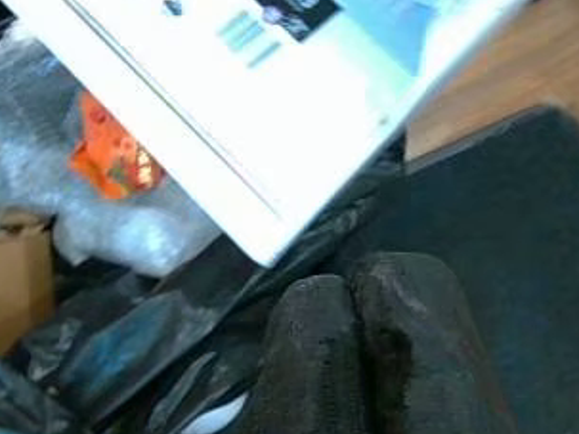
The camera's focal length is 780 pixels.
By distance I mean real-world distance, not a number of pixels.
Measure how far the spot at pixel <214, 423> and the spot at pixel <62, 165> are from each other.
Answer:
Around 10.4 in, point to point.
Give an estimate of the distance between the spot at pixel <41, 195> and the spot at pixel <432, 203>.
Answer:
It's about 17.0 in.
Can you tell how far the spot at pixel <192, 130> is from the camera?
Answer:
Somewhere near 16.2 in.
From this vantage point, how far off is the spot at pixel <214, 423>?
Answer:
Approximately 28.0 in.
Work out how far the spot at pixel <62, 165> is from the camera's viewpoint.
Answer:
It's about 25.4 in away.
depth of the spot at pixel <41, 195>
Answer:
Roughly 26.3 in from the viewpoint.
